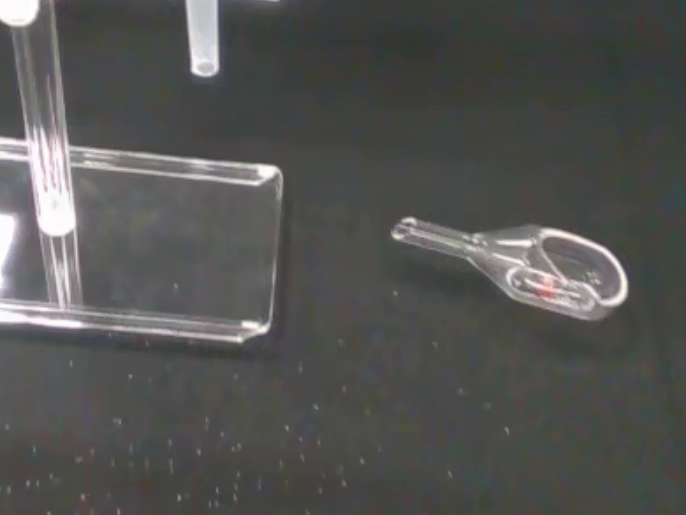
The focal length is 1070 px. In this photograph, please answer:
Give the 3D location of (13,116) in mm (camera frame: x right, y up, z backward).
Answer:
(-161, 69, -518)

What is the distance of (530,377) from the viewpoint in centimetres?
47.0

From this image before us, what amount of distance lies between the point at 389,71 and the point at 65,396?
0.251 m

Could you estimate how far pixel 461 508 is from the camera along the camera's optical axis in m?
0.430

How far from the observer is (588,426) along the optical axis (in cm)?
46.0

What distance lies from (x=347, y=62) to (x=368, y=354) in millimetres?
183

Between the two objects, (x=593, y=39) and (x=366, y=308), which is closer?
(x=366, y=308)

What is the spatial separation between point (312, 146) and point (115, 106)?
0.331 ft

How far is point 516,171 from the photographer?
54.2 cm

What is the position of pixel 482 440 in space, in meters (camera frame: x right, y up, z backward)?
(0.057, -0.075, -0.449)

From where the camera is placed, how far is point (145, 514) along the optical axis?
0.409 meters

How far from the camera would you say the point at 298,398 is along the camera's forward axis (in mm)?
448

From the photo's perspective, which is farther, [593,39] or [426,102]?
[593,39]

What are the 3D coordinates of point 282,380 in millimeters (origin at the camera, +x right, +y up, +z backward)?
(-25, -52, -452)

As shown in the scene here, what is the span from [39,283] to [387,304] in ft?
0.502

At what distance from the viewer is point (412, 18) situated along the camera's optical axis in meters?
0.602

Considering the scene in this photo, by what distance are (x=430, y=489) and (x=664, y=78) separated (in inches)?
11.46

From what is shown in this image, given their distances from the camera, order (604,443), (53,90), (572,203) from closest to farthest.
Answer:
1. (53,90)
2. (604,443)
3. (572,203)

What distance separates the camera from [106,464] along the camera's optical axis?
0.419m

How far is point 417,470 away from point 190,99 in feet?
0.734

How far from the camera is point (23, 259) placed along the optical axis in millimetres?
468

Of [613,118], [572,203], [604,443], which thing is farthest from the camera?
[613,118]

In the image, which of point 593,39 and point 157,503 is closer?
point 157,503
